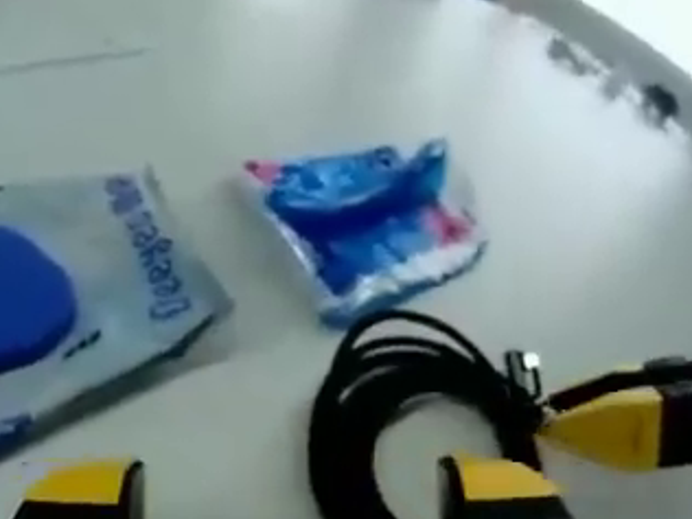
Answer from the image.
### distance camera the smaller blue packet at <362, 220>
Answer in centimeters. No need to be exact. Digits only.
24

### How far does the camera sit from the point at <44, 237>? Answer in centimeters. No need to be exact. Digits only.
17

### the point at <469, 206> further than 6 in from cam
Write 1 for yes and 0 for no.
1

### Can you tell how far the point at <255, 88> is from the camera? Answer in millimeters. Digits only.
352

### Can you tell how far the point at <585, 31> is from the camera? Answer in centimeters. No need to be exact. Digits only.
183

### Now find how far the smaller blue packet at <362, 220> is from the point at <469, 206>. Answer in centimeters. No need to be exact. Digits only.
11

